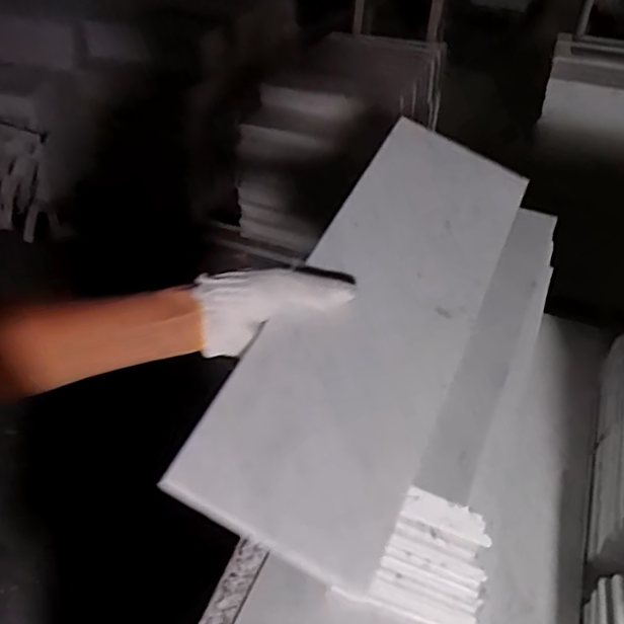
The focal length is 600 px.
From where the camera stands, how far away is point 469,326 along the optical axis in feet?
1.752

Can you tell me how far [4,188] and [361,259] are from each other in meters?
2.348

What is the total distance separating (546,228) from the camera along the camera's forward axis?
0.768 metres

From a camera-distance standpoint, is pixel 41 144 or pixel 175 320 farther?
pixel 41 144

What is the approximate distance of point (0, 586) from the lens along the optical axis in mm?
1409

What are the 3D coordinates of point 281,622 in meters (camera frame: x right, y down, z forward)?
(-0.030, 0.298, 0.577)

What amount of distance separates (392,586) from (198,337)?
30.1 cm

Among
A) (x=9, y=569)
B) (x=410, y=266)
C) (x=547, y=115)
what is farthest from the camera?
(x=547, y=115)

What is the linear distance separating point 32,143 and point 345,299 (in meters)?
2.285

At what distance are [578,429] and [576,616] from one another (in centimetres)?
26.5

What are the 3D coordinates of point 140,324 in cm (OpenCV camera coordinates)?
(-13.1, 1.0, 45.8)

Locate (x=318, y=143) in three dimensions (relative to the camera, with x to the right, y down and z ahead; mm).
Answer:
(23, -584, 2082)

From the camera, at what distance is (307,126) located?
2.153 m

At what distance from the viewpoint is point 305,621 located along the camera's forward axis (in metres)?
0.576

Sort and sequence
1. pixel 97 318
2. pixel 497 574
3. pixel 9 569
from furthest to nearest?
pixel 9 569 → pixel 497 574 → pixel 97 318

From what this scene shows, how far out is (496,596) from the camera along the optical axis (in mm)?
597

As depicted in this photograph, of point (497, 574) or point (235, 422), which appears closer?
point (235, 422)

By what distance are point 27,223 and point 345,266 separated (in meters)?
2.297

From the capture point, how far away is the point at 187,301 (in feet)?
1.519

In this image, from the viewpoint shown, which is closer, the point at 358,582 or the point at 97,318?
the point at 358,582

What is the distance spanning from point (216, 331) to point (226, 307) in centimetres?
2.2

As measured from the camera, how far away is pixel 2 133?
92.33 inches

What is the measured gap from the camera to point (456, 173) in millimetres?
602
